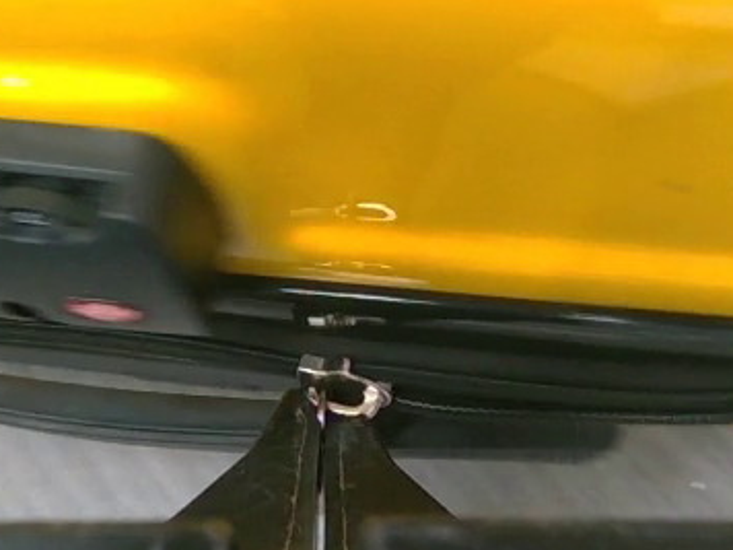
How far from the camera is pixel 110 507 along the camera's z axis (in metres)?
0.24

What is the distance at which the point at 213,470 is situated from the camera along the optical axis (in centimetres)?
24.4

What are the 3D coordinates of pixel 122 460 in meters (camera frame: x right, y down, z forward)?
(-0.076, 0.058, 0.249)

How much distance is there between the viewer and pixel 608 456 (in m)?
0.24

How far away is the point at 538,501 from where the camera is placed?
0.780 ft

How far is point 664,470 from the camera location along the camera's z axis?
0.780 ft

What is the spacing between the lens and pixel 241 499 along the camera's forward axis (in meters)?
0.09

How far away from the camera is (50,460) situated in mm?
250

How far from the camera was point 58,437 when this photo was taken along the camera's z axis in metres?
0.25

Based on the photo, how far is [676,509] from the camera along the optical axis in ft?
0.77
